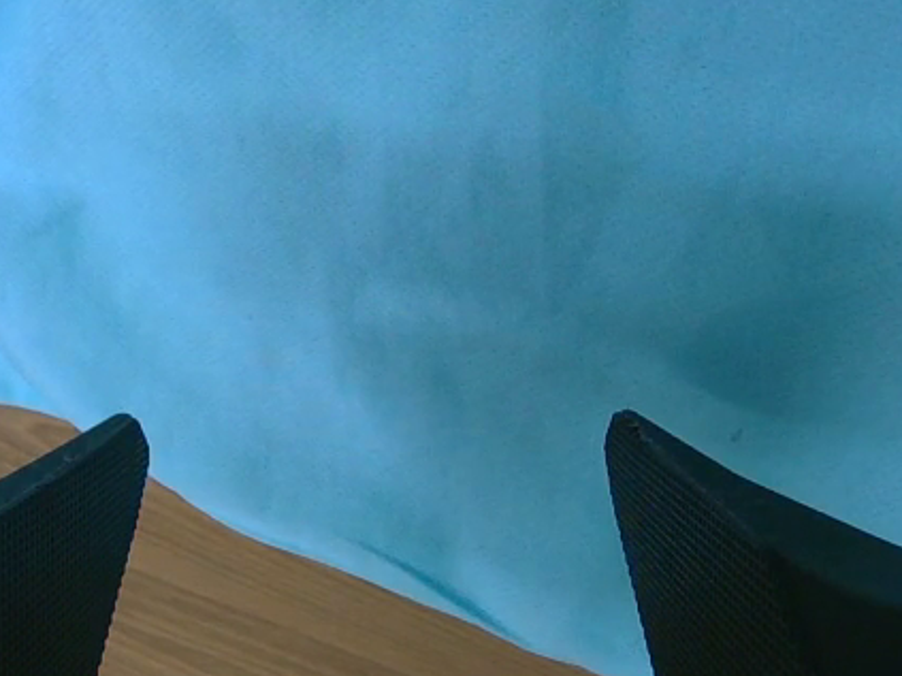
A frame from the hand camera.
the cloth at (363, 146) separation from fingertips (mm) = 64
